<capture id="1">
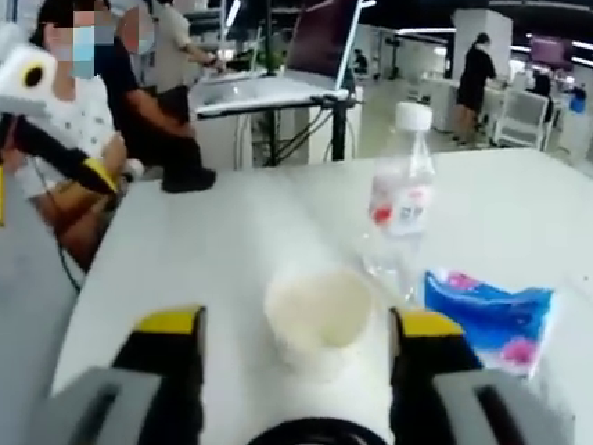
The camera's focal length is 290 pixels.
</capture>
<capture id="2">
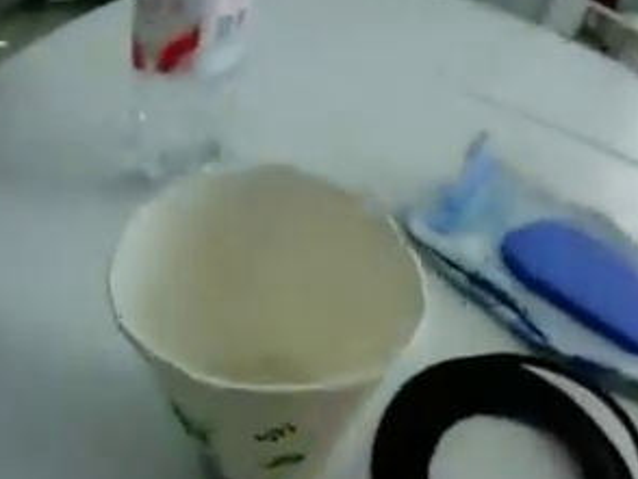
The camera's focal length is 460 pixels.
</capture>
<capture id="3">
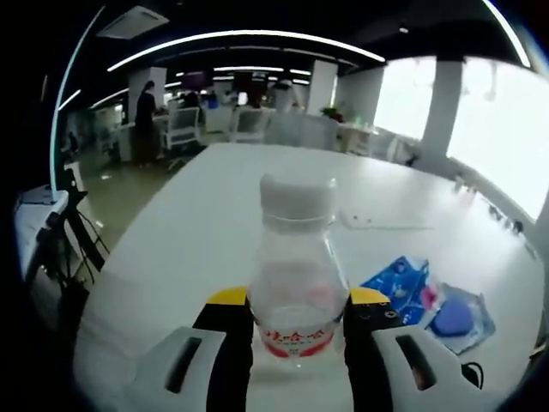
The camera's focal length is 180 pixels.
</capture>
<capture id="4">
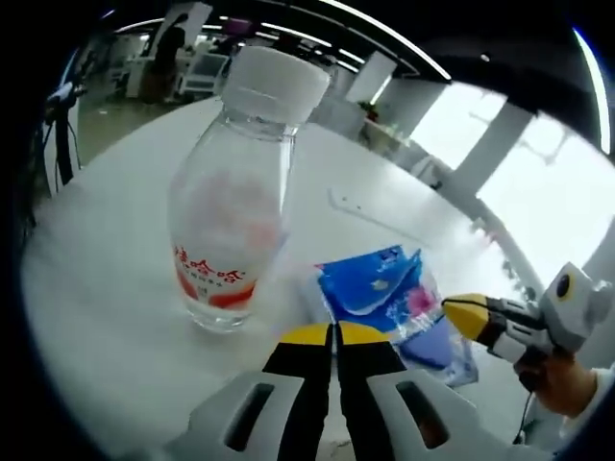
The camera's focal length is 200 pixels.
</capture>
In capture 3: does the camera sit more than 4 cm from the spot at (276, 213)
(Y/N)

Y.

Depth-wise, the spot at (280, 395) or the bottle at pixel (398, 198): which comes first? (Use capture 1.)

The spot at (280, 395).

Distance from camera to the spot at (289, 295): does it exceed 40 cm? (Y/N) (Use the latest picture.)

N.

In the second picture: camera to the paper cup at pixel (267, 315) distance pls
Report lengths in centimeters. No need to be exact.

14 cm.

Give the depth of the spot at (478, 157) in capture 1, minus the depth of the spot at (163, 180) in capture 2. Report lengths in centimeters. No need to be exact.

39 cm.

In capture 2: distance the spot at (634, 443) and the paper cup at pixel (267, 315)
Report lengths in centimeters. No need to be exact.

16 cm.

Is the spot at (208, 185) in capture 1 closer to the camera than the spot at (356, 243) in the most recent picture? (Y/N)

N.

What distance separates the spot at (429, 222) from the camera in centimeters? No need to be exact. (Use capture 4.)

58 cm.

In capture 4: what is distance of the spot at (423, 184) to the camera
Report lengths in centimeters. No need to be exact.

100 cm.

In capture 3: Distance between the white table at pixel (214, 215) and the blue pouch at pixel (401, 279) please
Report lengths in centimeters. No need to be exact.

33 cm.

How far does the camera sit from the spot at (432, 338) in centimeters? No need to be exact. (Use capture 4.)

23 cm.

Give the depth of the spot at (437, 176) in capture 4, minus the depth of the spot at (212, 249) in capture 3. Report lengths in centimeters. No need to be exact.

233 cm.

